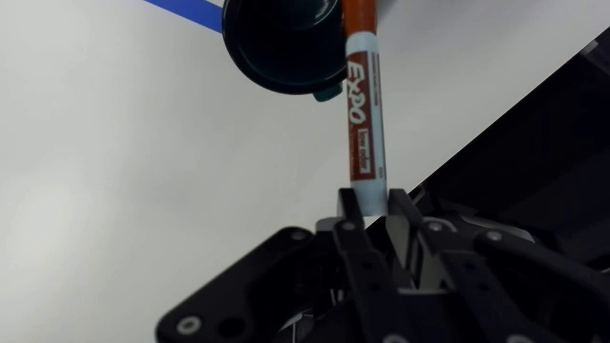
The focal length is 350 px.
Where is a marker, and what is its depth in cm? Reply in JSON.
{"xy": [364, 106], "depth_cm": 17.5}
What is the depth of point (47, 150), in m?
0.423
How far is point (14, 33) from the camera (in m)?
0.311
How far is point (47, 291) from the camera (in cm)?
72.9
